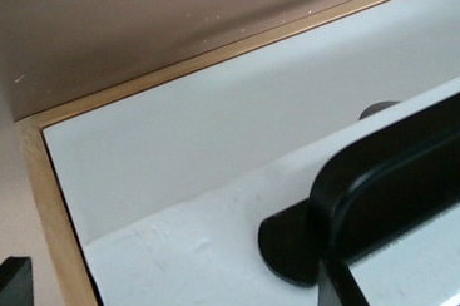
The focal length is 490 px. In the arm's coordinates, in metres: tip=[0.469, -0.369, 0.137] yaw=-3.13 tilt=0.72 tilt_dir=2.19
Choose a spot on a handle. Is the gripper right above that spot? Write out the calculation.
Handle: pixel (455, 144)
Going straight down, the gripper lands at: (69, 55)
Gap right in the image ≈ 0.124 m
Gap up in the image ≈ 0.007 m, after correcting for the viewing angle (in raw pixels, the point is below the landing spot)
Image right, in the arm's axes = (cos(yaw), sin(yaw)) = (cos(-3.13), sin(-3.13)) = (-1.000, -0.012)
Image up, in the arm's axes = (-sin(yaw), cos(yaw)) = (0.012, -1.000)
Move = gap right * image right + gap up * image up = 0.124 * (-1.000, -0.012) + 0.007 * (0.012, -1.000) = (-0.124, -0.008) m
Target = tip + move = (0.469, -0.369) + (-0.124, -0.008) = (0.345, -0.377) m
Distance to move = sqrt((-0.124)^2 + (-0.008)^2) = 0.124 m
Lined up (within 0.02 m)? 0.124 >= 0.02, so no
